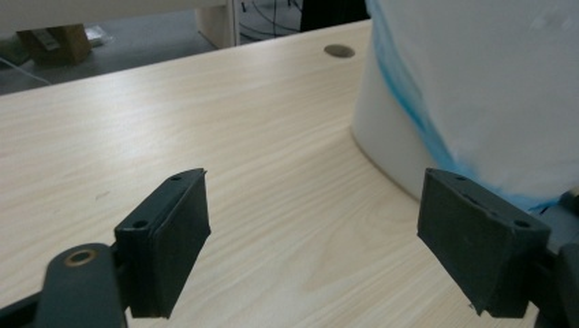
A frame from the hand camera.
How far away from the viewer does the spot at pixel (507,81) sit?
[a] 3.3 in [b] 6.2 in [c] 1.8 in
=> b
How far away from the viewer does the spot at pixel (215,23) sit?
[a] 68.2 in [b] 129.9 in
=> a
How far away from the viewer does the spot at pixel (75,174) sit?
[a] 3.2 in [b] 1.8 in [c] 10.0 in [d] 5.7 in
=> c
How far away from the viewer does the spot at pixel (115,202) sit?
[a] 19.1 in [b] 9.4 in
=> b
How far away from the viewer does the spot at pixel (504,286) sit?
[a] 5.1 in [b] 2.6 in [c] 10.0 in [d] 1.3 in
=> b
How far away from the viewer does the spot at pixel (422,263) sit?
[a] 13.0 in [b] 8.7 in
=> b
